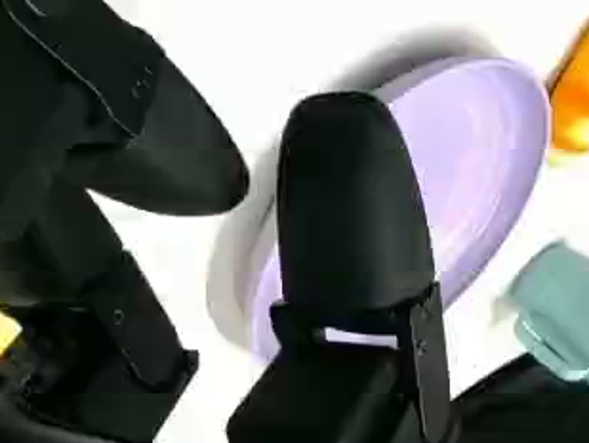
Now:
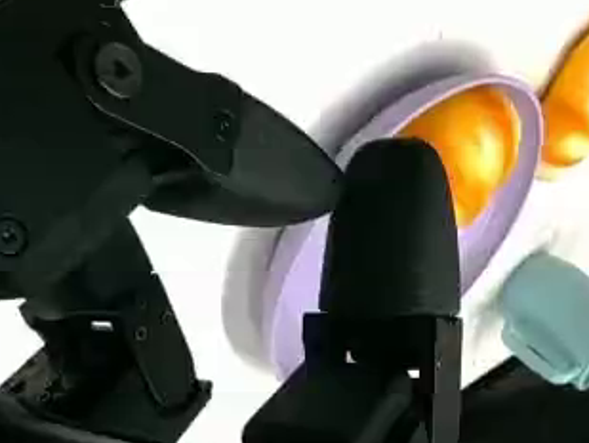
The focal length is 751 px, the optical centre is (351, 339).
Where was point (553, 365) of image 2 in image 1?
[567, 362]
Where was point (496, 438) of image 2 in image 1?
[515, 434]
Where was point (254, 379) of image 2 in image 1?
[244, 365]
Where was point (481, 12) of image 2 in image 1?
out of view
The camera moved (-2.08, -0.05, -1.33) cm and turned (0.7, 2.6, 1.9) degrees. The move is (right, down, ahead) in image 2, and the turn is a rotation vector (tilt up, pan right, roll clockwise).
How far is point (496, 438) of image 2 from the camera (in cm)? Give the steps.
In image 1: (515, 434)
Lens distortion: small
Corrected for the turn = (515, 434) rotated by (-0.7, -2.6, -1.9) degrees = (483, 438)
Parallax in x = 483 - 496 = -13 px
Pixels from centre = 483 - 351 = 132 px
Depth = (focal length * move right - pixels from centre * move ahead) / parallax = (751 * (-2.08) - 132 * (-1.33)) / (-13) = (-1562.08 - (-175.56)) / (-13) = -1386.52 / (-13) = 106.7 cm
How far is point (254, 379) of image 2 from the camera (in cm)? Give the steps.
In image 1: (244, 365)
Lens distortion: small
Corrected for the turn = (244, 365) rotated by (-0.7, -2.6, -1.9) degrees = (210, 379)
Parallax in x = 210 - 254 = -44 px
Pixels from centre = 210 - 351 = -141 px
Depth = (focal length * move right - pixels from centre * move ahead) / parallax = (751 * (-2.08) - (-141) * (-1.33)) / (-44) = (-1562.08 - 187.53) / (-44) = -1749.61 / (-44) = 39.8 cm
